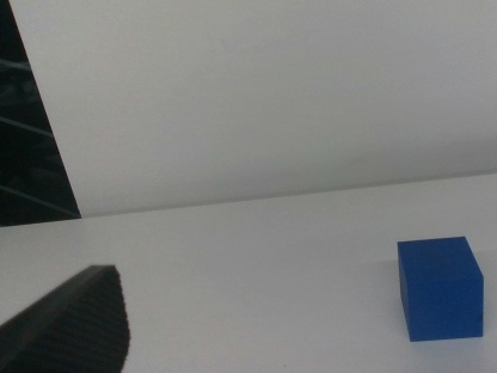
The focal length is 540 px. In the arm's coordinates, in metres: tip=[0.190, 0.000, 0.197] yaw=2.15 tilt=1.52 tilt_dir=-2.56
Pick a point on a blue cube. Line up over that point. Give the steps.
Blue cube: at (441, 288)
Spot straight below the gripper: below the picture
Gap right in the picture: about 0.066 m
Gap up in the picture: about 0.190 m
Picture right, in the arm's axes = (cos(yaw), sin(yaw)) = (cos(2.15), sin(2.15)) = (-0.547, 0.837)
Picture up, in the arm's axes = (-sin(yaw), cos(yaw)) = (-0.837, -0.547)
Move = gap right * picture right + gap up * picture up = 0.066 * (-0.547, 0.837) + 0.190 * (-0.837, -0.547) = (-0.195, -0.049) m
Target = tip + move = (0.190, 0.000) + (-0.195, -0.049) = (-0.005, -0.049) m
Length of the move = sqrt((-0.195)^2 + (-0.049)^2) = 0.201 m
Lined up to begin with (within 0.02 m)? 0.201 >= 0.02, so no
